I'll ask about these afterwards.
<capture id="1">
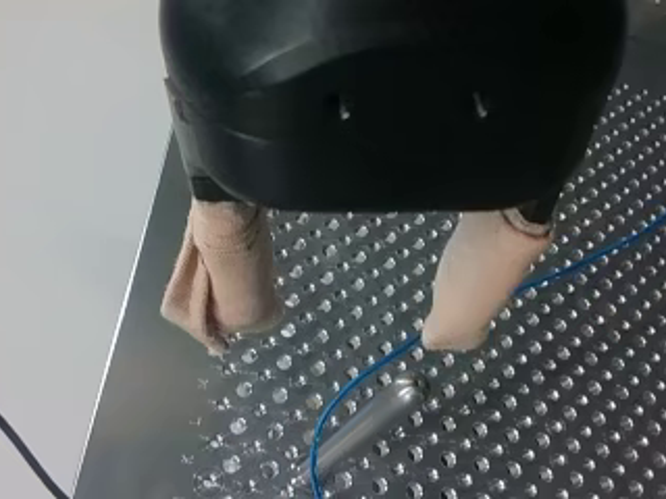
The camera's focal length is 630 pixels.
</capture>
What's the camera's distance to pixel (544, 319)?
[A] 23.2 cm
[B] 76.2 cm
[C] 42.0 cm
C
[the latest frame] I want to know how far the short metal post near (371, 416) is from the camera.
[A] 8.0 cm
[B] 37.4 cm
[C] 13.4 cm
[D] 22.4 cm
D
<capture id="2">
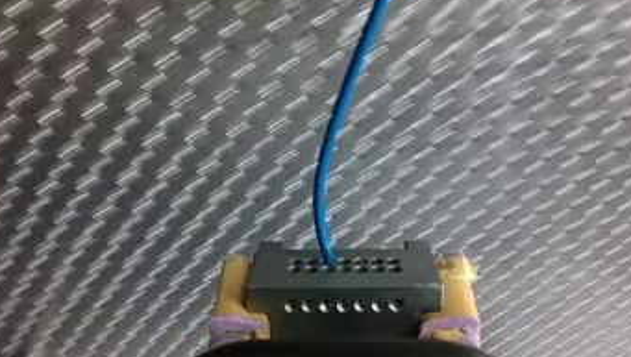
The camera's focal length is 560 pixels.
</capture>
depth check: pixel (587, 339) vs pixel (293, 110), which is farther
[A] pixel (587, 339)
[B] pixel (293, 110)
A
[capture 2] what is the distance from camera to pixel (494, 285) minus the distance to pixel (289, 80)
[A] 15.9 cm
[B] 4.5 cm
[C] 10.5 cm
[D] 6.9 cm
C
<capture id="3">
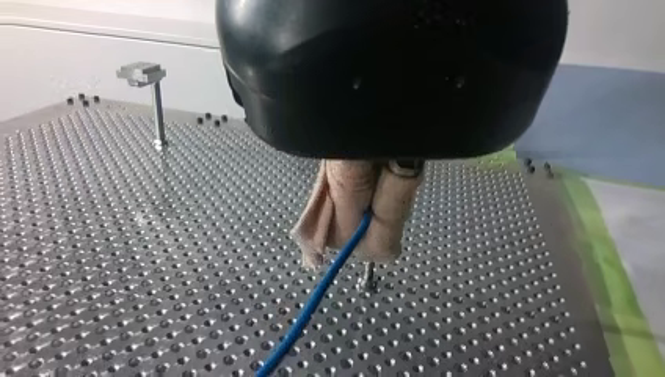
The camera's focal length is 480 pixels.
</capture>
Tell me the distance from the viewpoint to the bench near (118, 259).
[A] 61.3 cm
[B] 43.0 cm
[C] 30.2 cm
B
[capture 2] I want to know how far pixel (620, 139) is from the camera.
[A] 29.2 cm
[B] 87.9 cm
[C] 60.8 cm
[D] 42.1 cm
A
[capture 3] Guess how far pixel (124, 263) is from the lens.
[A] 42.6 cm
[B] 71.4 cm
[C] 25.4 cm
A
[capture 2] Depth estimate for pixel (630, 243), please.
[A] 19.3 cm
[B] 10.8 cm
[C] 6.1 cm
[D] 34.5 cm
D
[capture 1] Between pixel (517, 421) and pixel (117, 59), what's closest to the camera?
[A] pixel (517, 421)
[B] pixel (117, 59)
A
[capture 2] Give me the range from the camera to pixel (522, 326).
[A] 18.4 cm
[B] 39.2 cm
B
